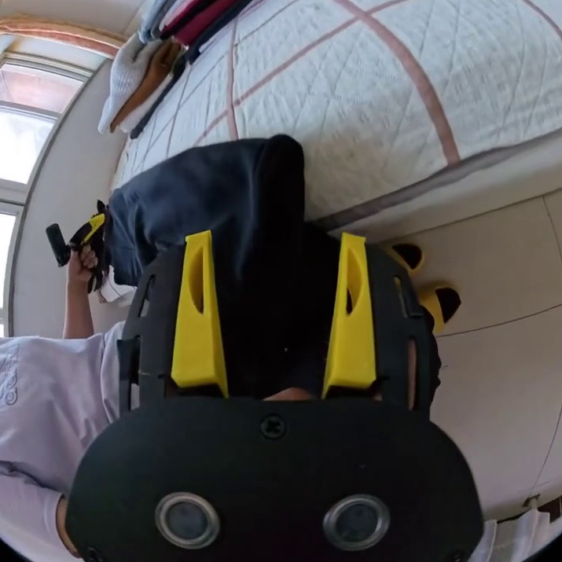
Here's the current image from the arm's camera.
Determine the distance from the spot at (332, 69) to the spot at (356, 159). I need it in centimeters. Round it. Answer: About 9 cm.
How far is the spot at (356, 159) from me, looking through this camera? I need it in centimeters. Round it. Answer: About 18 cm.
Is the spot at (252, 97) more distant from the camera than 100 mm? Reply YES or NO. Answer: YES.
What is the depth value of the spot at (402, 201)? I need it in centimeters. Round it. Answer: About 21 cm.
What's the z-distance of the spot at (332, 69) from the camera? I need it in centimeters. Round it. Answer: About 14 cm.
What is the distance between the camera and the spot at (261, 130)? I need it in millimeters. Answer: About 201 mm.
